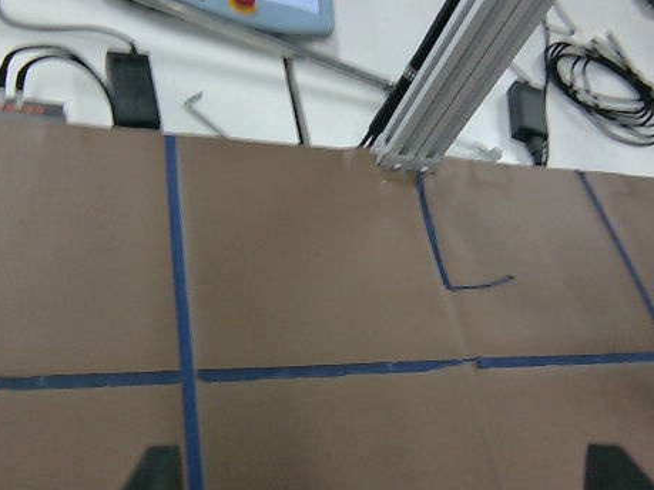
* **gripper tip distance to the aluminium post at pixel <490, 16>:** 43.5 centimeters
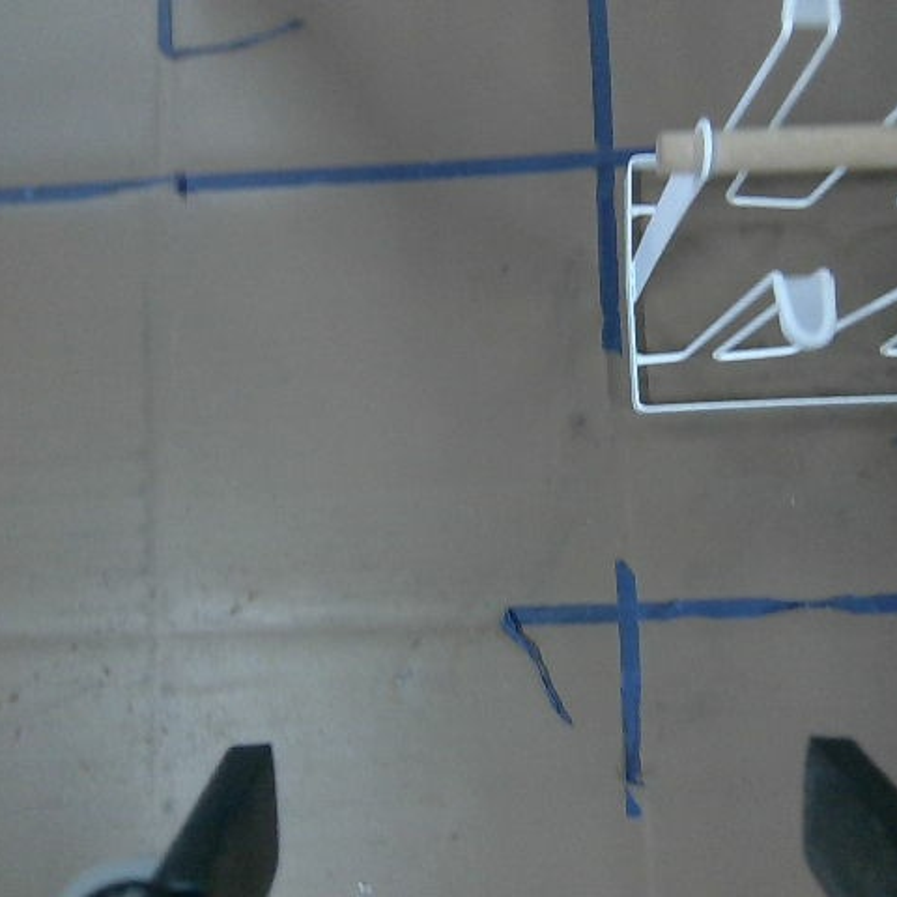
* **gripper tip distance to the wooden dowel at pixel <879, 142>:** 23.9 centimeters
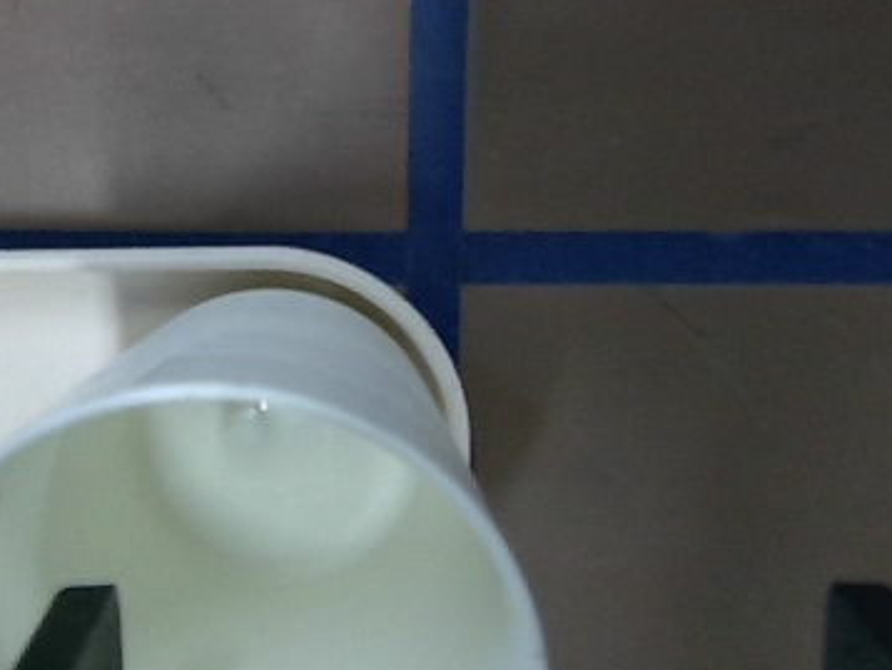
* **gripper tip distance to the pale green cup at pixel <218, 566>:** 7.0 centimeters
